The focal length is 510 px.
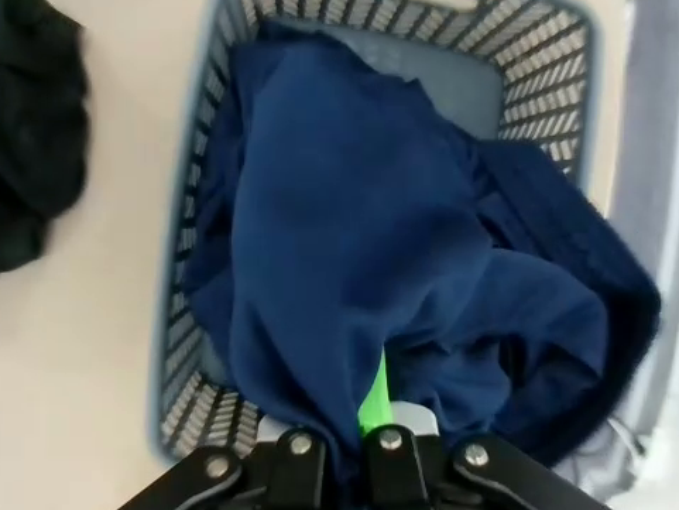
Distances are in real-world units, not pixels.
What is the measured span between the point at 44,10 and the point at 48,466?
35.7cm

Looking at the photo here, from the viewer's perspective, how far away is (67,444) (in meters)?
0.371

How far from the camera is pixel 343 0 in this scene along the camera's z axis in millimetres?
320

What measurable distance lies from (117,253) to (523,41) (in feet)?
1.076

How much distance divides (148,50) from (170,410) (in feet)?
0.845

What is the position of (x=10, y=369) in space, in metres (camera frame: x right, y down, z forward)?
(-0.272, 0.091, 0.360)

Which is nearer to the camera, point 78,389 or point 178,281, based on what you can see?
point 178,281

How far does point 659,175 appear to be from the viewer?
4.586 feet

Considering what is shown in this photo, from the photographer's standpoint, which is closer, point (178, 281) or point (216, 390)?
point (178, 281)

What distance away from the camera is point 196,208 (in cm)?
27.3

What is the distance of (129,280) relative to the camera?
0.367 meters

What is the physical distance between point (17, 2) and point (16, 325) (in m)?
0.244

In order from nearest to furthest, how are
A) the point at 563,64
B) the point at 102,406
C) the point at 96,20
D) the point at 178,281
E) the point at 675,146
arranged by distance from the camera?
the point at 178,281, the point at 563,64, the point at 96,20, the point at 102,406, the point at 675,146

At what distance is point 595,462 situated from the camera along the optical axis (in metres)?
1.448

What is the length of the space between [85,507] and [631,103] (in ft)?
5.395

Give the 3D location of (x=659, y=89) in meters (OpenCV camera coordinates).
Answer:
(1.016, -0.538, 1.377)

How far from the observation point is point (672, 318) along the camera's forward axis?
1.391 m

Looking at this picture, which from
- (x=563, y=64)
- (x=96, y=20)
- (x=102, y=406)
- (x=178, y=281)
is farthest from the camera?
(x=102, y=406)

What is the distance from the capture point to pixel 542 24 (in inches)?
11.49

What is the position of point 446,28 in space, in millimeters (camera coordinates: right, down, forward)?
(74, -159, 336)

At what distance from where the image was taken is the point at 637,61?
1.363m

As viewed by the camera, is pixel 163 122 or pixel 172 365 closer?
pixel 172 365

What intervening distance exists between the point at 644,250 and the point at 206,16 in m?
1.547
